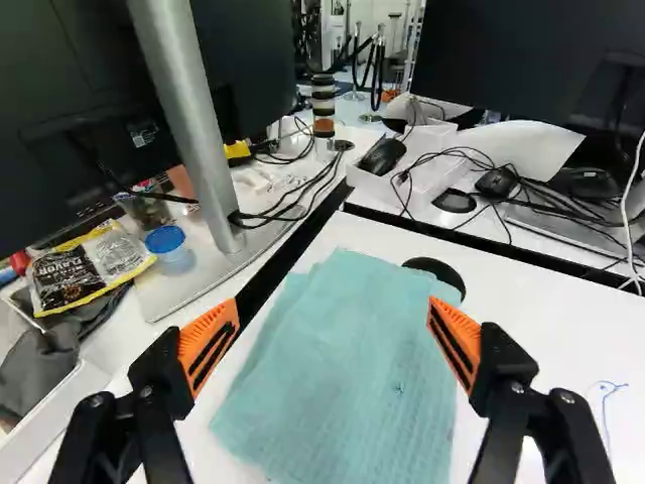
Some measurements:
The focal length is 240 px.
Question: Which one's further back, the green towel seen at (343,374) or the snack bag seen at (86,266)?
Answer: Given the green towel seen at (343,374) and the snack bag seen at (86,266), the farther one from the lens is the snack bag.

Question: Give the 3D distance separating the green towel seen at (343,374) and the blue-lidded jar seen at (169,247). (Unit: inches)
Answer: The real-world distance between the green towel seen at (343,374) and the blue-lidded jar seen at (169,247) is approximately 13.3 inches.

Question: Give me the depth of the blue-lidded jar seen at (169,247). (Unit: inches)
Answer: The distance between the lens and the blue-lidded jar seen at (169,247) is 15.1 inches.

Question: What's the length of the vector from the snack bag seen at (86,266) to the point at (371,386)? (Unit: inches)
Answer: The estimated distance from the point at (371,386) to the snack bag seen at (86,266) is 18.8 inches.

